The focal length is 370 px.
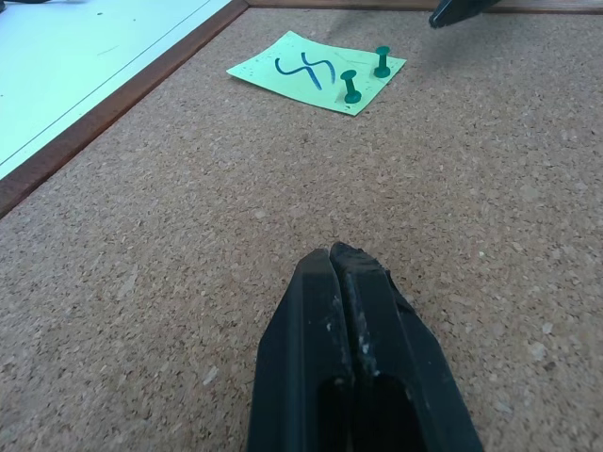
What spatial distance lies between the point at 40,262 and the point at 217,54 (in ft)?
0.481

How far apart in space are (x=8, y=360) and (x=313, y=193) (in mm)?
101

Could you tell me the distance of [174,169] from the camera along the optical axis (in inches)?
5.70

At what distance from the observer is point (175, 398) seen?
3.48 inches

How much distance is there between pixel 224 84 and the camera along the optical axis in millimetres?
185

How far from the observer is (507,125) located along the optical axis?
5.37 inches

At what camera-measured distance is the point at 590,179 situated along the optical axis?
0.115m

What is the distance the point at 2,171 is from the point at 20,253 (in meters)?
0.087

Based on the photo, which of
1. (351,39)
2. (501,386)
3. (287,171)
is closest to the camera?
(501,386)

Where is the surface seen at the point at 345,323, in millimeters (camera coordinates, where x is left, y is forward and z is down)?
(-8, 65, 17)

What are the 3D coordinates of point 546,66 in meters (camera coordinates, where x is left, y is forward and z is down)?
(-0.109, 0.159, -0.071)

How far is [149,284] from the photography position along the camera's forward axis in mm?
110

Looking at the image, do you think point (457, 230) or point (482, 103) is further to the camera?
point (482, 103)

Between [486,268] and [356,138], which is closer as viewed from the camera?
[486,268]

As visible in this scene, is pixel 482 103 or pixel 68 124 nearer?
pixel 482 103

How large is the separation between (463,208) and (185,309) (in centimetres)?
8.8

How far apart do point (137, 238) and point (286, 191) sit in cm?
5.3

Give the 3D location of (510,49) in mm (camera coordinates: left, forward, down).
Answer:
(-100, 172, -85)

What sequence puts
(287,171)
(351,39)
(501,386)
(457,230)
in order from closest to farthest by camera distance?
(501,386) < (457,230) < (287,171) < (351,39)

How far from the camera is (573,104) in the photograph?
14.0cm

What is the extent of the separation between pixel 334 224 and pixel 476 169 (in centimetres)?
5.3

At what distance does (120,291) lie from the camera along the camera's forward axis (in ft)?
0.361

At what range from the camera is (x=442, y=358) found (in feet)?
0.213
